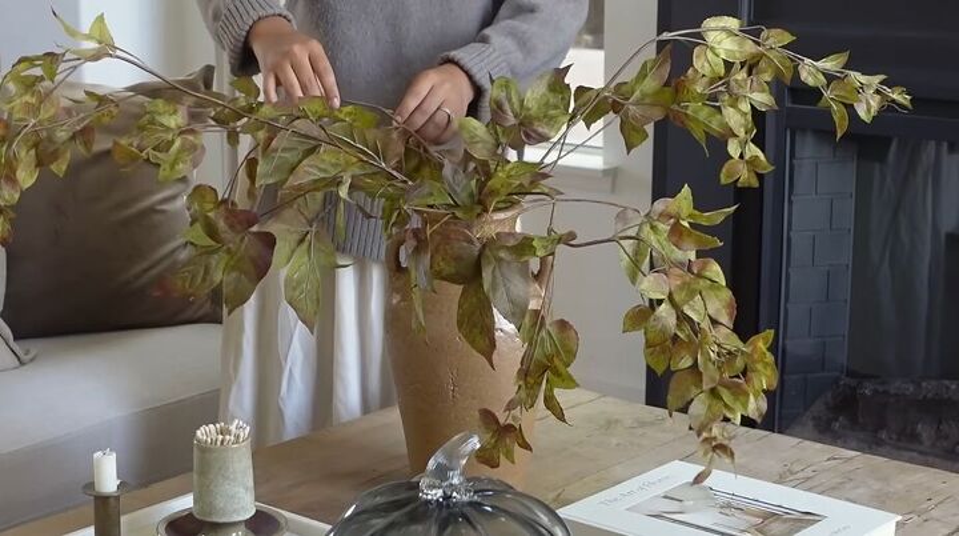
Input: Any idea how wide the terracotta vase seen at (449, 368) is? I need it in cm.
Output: 19.6 centimeters
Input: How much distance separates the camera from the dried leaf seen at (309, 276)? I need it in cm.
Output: It's roughly 275.9 centimeters from the lens.
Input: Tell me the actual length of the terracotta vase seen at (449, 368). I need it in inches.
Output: My estimate is 14.5 inches.
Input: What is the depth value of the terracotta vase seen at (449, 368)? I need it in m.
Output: About 3.415 meters from the camera.
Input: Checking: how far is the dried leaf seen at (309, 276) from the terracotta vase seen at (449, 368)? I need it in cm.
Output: Roughly 69.1 centimeters.
